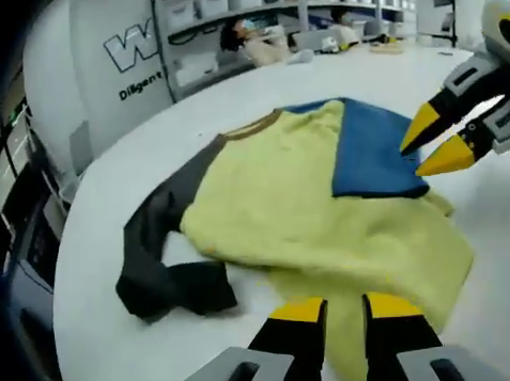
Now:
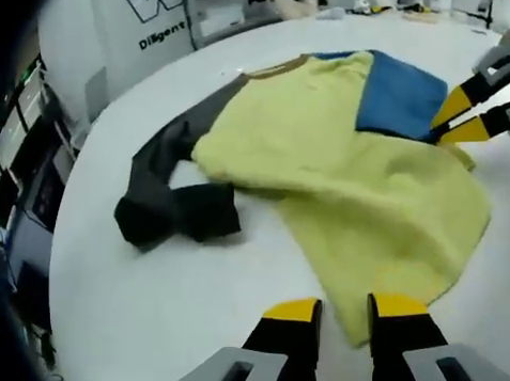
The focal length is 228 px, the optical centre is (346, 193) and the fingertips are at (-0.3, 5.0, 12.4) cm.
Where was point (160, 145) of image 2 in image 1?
[148, 218]
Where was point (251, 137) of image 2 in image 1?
[234, 207]
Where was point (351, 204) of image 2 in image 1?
[335, 275]
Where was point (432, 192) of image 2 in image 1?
[413, 247]
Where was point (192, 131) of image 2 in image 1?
[178, 201]
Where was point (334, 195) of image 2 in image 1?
[318, 270]
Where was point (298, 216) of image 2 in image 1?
[289, 285]
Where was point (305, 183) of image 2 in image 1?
[290, 259]
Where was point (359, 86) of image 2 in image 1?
[333, 143]
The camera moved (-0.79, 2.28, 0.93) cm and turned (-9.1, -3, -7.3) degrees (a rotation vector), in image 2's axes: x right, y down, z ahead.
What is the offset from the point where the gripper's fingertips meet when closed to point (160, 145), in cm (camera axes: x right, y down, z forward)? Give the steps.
In image 1: (148, 218)
Lens distortion: too large to triangulate
Depth ≈ 19.5 cm
Right of the camera ≈ -21.6 cm
Down from the camera ≈ -5.5 cm
Offset = (right, down, depth) − fingertips = (-21.6, -5.5, 19.5) − (-0.3, 5.0, 12.4) = (-21.3, -10.5, 7.1) cm
If I closed now, would that point be between the fingertips? no
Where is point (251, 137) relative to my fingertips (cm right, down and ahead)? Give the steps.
In image 1: (234, 207)
Lens distortion: too large to triangulate
Depth ≈ 21.1 cm
Right of the camera ≈ -9.5 cm
Down from the camera ≈ -5.6 cm
Offset = (right, down, depth) − fingertips = (-9.5, -5.6, 21.1) − (-0.3, 5.0, 12.4) = (-9.2, -10.6, 8.7) cm
If I closed now, would that point be between the fingertips? no
